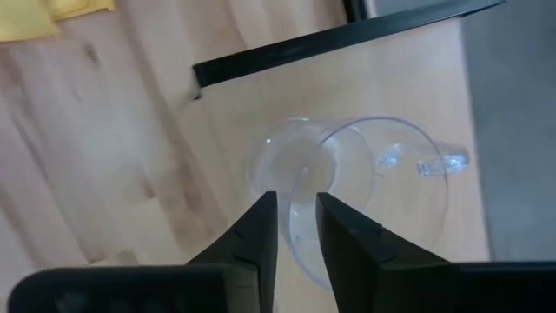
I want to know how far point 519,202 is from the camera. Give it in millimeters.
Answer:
1845
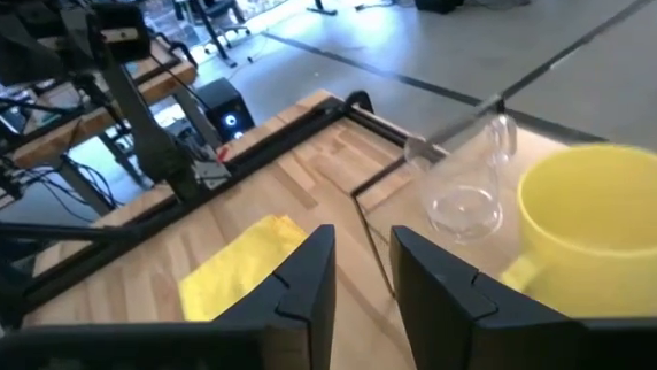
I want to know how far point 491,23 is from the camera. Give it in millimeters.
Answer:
3069
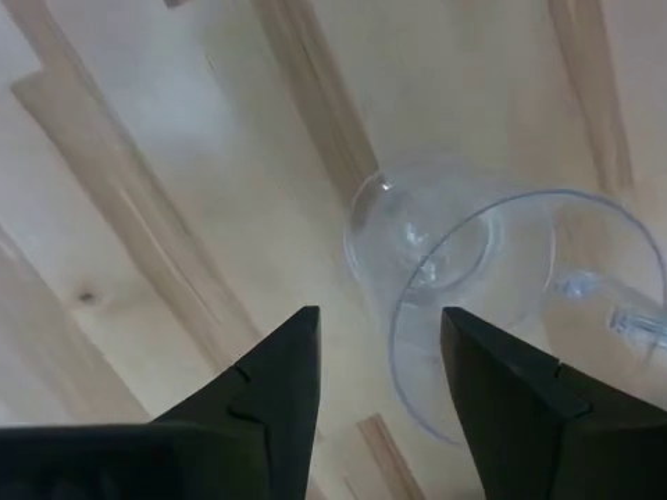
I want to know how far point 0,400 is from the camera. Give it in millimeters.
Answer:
182
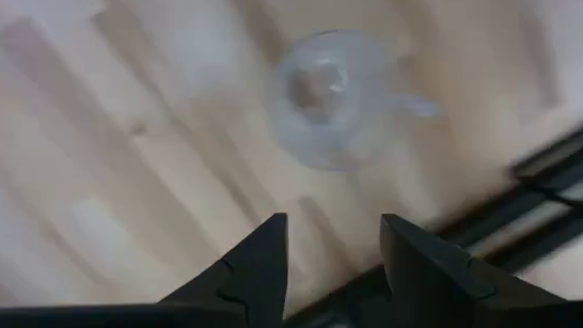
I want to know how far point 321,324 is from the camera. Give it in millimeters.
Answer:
300
